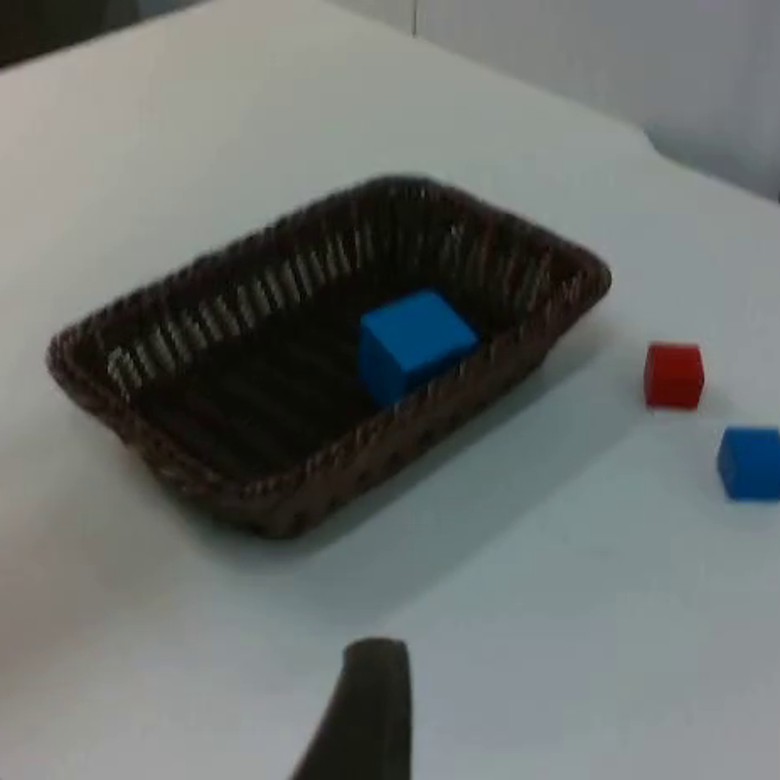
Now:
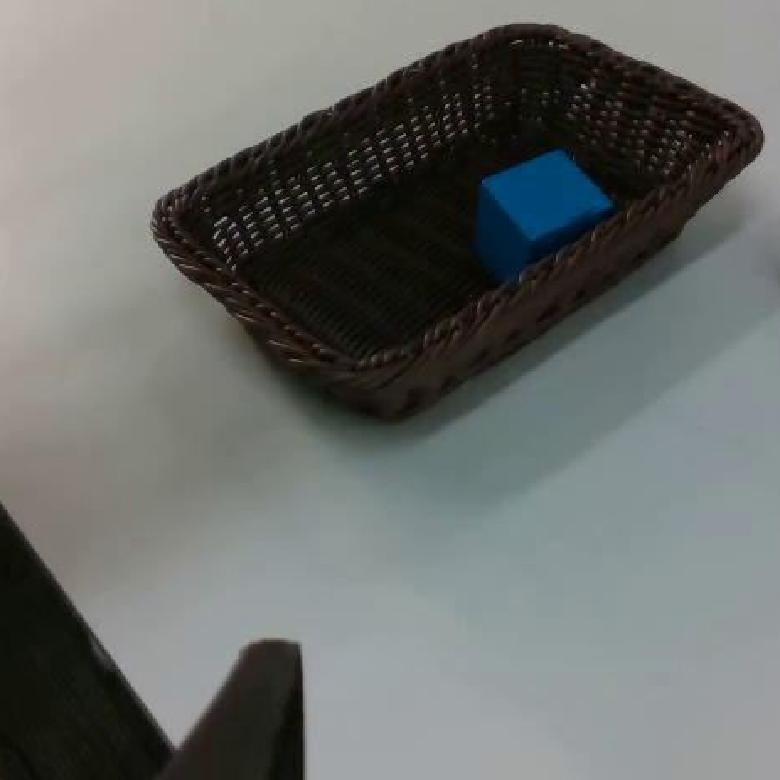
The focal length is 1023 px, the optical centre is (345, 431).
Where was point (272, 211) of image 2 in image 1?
[164, 344]
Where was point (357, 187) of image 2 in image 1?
[247, 321]
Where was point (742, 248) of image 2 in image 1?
[600, 375]
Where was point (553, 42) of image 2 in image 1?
[424, 193]
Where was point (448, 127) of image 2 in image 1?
[332, 266]
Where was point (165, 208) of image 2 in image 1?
[60, 343]
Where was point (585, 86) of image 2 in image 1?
[454, 231]
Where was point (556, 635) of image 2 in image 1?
[437, 746]
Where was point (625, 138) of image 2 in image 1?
[492, 278]
